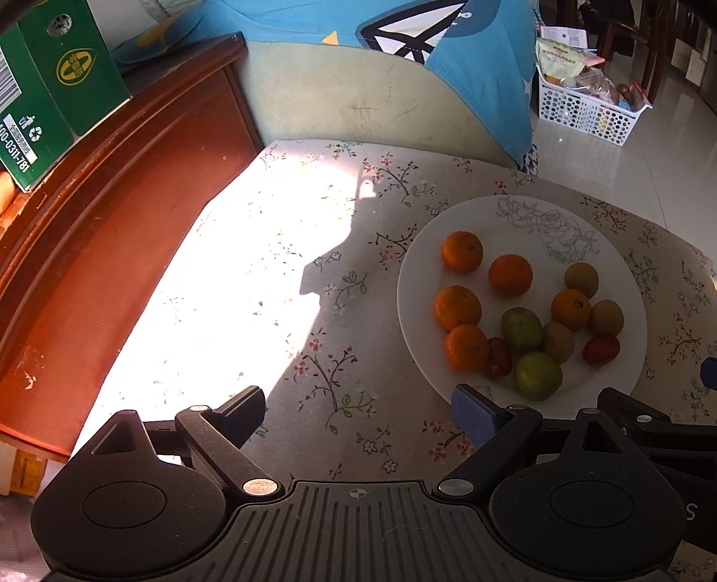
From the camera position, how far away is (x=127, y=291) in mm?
270

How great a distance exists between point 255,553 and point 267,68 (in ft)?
1.340

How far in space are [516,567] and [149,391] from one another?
291 mm

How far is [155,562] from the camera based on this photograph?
0.035 meters

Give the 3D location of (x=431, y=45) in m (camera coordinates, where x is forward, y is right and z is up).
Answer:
(0.218, 0.062, 0.228)

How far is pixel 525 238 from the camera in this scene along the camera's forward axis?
9.97 inches

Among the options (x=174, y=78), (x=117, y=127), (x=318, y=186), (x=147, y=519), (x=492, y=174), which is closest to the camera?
(x=147, y=519)

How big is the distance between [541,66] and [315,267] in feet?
3.464

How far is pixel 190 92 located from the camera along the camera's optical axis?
0.829ft

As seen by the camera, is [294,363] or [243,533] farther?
[294,363]

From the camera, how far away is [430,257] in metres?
0.248

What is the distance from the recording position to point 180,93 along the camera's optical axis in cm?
23.2

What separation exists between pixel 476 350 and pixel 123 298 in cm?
31.2

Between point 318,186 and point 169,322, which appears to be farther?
point 318,186

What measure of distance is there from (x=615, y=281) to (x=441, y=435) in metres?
0.188

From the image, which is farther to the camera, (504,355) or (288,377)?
(288,377)

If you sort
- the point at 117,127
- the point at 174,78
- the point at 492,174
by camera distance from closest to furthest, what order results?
the point at 117,127 < the point at 174,78 < the point at 492,174

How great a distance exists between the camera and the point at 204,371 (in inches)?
9.64

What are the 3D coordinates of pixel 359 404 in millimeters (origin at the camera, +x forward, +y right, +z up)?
(218, 0, -63)

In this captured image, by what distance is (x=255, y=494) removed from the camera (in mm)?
59

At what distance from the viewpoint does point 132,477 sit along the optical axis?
5.5cm

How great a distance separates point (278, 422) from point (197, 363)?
8.9 centimetres

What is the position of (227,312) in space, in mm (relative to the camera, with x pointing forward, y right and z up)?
(269, -112, -3)
